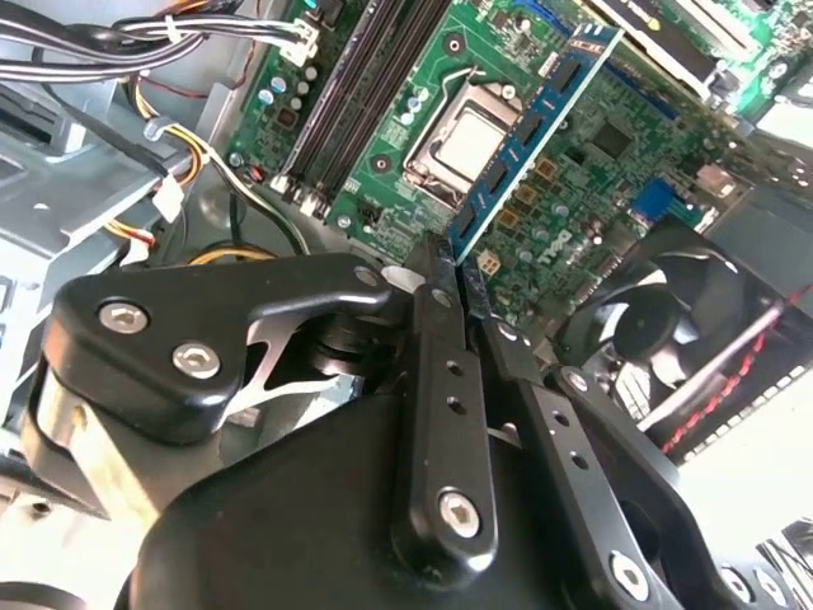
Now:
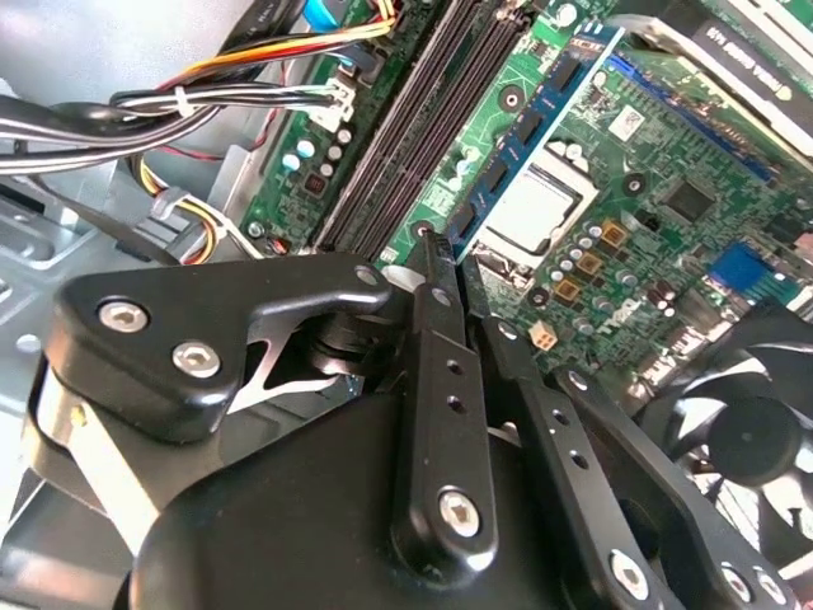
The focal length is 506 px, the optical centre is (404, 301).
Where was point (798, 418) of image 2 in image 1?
[680, 304]
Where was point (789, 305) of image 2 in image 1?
[696, 228]
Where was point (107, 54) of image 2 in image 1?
out of view
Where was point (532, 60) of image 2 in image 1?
[471, 10]
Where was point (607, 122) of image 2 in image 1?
[537, 67]
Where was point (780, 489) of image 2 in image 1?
[663, 360]
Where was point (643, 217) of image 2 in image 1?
[571, 153]
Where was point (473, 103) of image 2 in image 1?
[420, 47]
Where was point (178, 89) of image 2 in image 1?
[168, 17]
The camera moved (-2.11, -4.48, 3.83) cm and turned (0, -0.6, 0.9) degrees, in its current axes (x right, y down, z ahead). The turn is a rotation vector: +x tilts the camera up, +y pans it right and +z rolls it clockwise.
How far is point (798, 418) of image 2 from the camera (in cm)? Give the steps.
In image 1: (680, 304)
Lens distortion: small
With the camera's turn undone = (680, 304) rotated by (0, 0.6, -0.9) degrees = (687, 300)
Disparity in y = 300 - 418 = -118 px
Pixels from centre = 300 - 301 = -1 px
Depth = (focal length × move down - pixels from centre × move ahead) / disparity = (506 × (-4.48) - (-1) × 3.83) / (-118) = (-2266.88 - (-3.83)) / (-118) = -2263.05 / (-118) = 19.2 cm
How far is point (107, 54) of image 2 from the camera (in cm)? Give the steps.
In image 1: out of view, so can't triangulate
Estimated depth ≈ 22.8 cm
